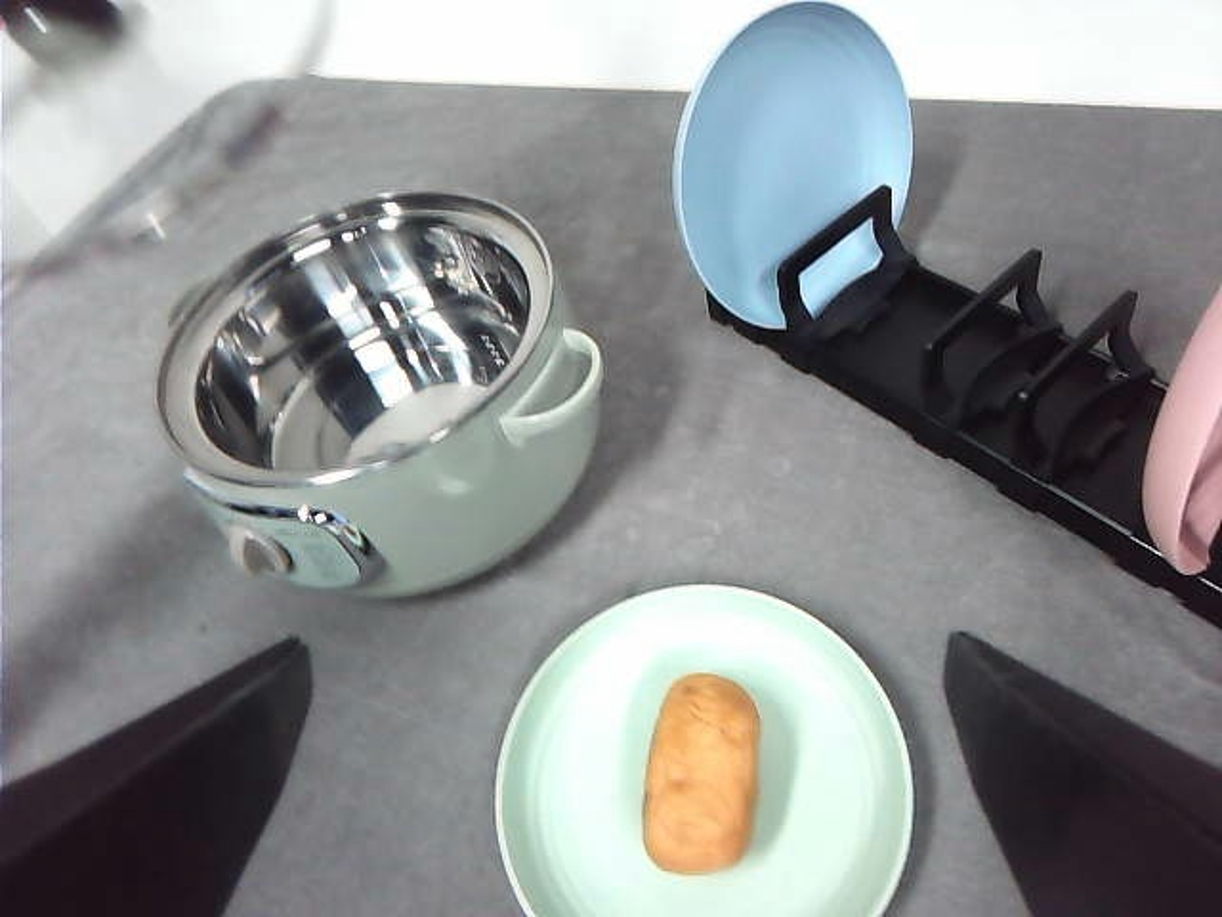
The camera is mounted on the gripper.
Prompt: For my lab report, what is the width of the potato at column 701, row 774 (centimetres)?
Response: About 5.0 cm.

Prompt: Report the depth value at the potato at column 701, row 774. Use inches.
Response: About 15.3 in.

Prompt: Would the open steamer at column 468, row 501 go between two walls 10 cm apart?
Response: No.

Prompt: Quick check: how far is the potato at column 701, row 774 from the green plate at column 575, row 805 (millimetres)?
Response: About 83 mm.

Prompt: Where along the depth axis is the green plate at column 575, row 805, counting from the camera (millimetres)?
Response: About 438 mm.

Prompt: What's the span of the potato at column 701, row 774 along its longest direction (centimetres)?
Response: About 8.8 cm.

